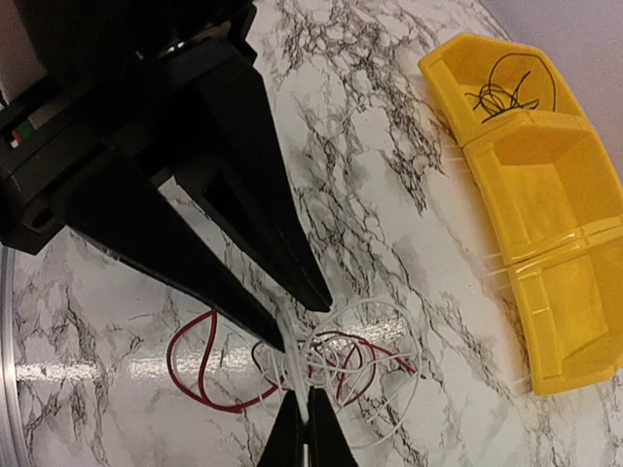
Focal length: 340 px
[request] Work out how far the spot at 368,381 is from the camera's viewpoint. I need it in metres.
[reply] 0.235 m.
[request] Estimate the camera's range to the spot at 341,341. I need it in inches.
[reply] 9.6 in.
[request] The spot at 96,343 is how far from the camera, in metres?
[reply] 0.219 m.
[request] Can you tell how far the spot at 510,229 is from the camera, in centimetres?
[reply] 25.4 cm.
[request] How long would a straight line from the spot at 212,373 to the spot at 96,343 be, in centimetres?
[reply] 9.7 cm.
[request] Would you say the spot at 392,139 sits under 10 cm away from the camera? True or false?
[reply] False.
